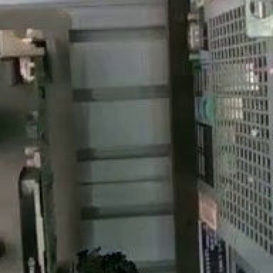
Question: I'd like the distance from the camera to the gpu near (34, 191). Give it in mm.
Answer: 294mm

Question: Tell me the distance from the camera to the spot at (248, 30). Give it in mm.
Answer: 229mm

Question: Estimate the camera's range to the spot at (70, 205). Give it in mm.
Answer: 374mm

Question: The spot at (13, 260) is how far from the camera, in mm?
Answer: 371mm

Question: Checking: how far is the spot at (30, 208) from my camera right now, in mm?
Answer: 294mm

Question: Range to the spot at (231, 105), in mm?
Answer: 294mm

